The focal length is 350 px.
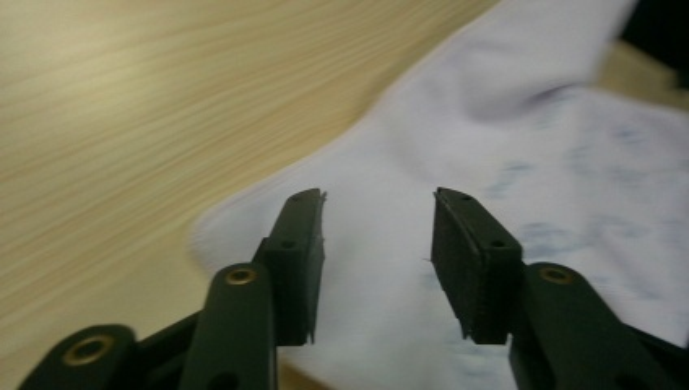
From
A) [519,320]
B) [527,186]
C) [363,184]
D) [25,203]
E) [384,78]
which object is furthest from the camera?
[384,78]

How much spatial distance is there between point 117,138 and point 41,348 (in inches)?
3.68

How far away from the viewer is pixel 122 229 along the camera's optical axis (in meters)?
0.143

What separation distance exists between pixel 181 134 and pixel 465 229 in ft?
0.506

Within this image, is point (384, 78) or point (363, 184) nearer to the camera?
point (363, 184)

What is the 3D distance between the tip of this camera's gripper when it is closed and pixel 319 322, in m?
0.058

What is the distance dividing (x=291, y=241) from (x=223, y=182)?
0.106 meters

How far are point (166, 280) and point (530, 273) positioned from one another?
4.99 inches

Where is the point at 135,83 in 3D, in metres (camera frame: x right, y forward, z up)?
(-0.113, 0.190, 0.061)

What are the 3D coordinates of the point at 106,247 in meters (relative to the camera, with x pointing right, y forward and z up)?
(-0.093, 0.137, -0.021)

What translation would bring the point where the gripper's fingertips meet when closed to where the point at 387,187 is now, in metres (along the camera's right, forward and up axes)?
(0.015, 0.086, 0.012)

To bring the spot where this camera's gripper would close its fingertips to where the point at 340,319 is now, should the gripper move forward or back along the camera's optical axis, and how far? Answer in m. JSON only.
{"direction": "forward", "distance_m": 0.035}

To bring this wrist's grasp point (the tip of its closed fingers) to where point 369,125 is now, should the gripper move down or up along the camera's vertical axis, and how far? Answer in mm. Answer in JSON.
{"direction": "up", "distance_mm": 51}

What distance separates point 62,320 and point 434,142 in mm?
203

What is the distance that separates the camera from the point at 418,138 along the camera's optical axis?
0.733 feet

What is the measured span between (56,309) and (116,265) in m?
0.022

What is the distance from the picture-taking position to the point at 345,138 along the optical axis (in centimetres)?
21.3

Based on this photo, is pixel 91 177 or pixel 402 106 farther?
pixel 402 106

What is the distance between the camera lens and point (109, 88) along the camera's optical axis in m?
0.183

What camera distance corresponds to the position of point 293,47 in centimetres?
25.4

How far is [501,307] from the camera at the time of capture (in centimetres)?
7.2

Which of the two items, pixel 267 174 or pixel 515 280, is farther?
pixel 267 174

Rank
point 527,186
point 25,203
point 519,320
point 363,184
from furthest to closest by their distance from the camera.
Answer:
point 527,186 > point 363,184 > point 25,203 > point 519,320

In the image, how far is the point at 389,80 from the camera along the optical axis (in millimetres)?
267

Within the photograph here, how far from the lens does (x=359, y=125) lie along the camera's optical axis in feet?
0.727

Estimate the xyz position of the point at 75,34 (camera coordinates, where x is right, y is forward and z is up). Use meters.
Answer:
(-0.152, 0.197, 0.090)

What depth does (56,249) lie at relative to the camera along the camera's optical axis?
13.1cm
